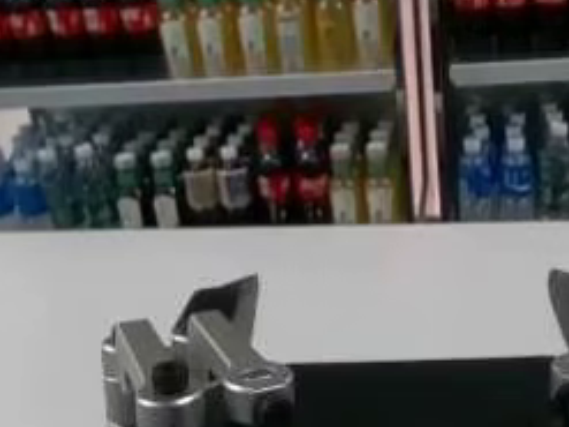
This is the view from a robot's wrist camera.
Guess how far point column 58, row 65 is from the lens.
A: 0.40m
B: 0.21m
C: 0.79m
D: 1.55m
D
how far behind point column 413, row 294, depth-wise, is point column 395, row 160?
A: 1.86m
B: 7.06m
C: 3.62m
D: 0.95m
D
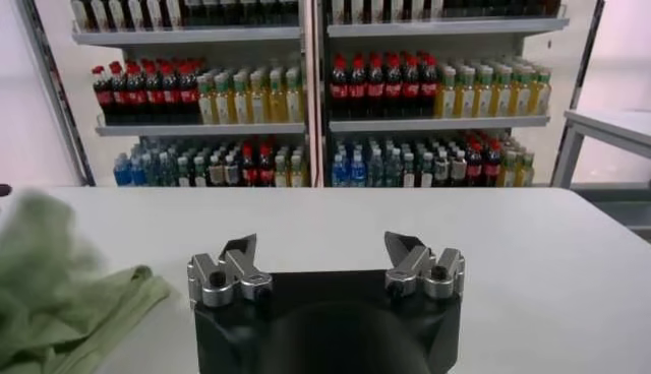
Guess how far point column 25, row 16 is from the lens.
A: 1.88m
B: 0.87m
A
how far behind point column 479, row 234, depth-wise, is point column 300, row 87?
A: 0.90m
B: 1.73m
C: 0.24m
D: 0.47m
A
